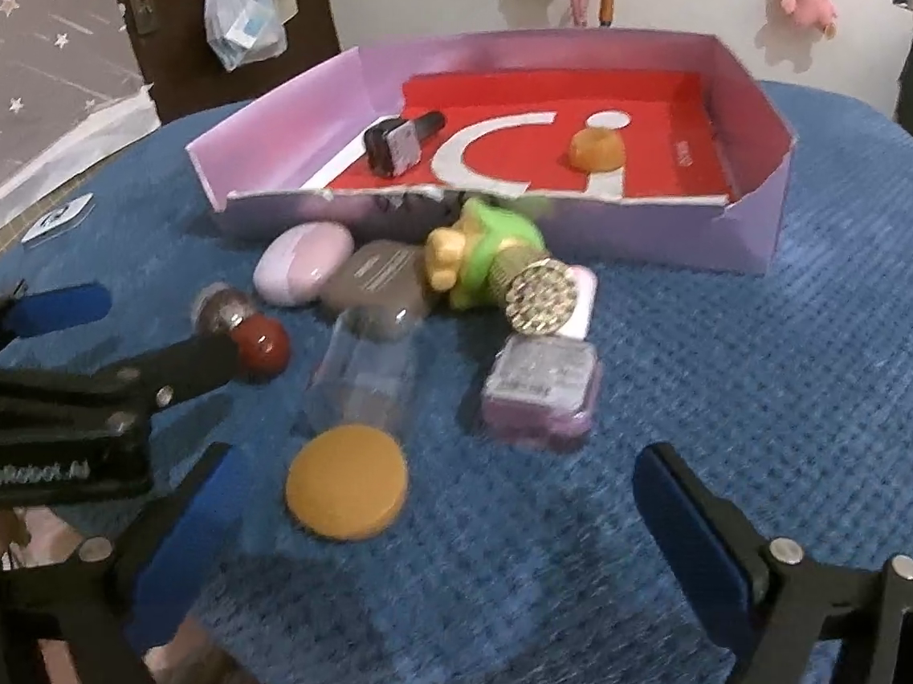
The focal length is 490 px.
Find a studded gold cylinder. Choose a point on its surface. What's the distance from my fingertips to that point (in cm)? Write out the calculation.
Where the fingertips would meet: pixel (442, 444), depth ≈ 12.9 cm
Studded gold cylinder: pixel (537, 292), depth ≈ 16.2 cm
Ahead = object depth - fingertip depth = 16.2 - 12.9 = 3.3 cm
Right of the fingertips ≈ 3.2 cm
Down from the fingertips ≈ -4.2 cm
Straight-line distance = √(ahead² + right² + down²) = √(3.3² + 3.2² + (-4.2)²) = 6.2 cm
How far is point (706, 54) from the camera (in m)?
0.304
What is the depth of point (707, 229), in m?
0.183
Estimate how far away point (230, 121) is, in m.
0.290
